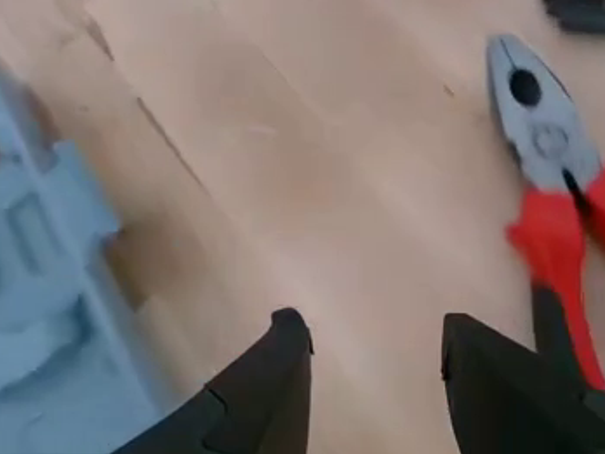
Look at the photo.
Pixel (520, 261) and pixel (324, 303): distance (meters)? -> 0.065 meters
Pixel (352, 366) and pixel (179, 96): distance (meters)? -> 0.126 meters
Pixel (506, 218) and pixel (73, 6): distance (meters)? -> 0.208 meters
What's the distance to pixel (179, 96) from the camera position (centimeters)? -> 22.9 centimeters
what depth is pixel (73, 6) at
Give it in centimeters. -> 25.8 centimeters
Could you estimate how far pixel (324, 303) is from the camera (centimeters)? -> 19.1 centimeters
